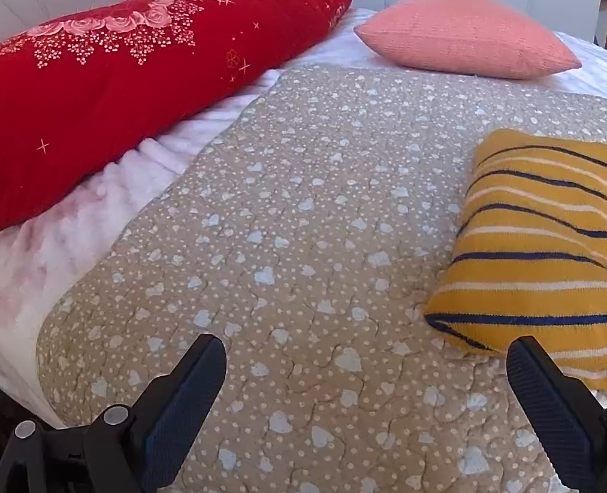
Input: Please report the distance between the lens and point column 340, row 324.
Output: 25.2 centimetres
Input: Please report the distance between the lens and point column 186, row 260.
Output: 31.5 centimetres
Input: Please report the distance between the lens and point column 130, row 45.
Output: 40.6 centimetres
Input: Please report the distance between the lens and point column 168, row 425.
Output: 7.5 centimetres
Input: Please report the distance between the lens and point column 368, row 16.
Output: 112.5 centimetres
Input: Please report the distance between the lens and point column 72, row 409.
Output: 23.1 centimetres
